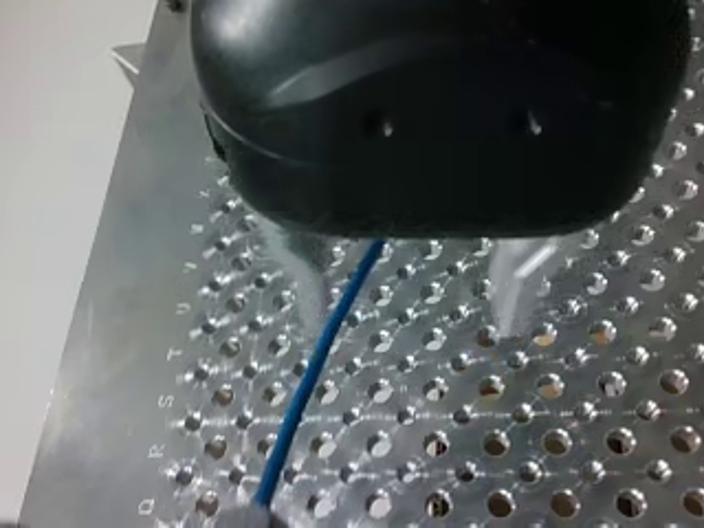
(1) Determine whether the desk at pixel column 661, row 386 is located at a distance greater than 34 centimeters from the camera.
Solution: nope
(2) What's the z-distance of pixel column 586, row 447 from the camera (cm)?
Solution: about 22.2 centimeters
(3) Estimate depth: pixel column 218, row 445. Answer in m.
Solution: about 0.247 meters
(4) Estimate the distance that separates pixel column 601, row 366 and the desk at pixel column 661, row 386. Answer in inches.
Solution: about 0.8 inches
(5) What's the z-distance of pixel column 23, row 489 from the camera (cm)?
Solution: about 25.3 centimeters
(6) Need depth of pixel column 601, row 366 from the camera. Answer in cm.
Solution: about 23.5 centimeters
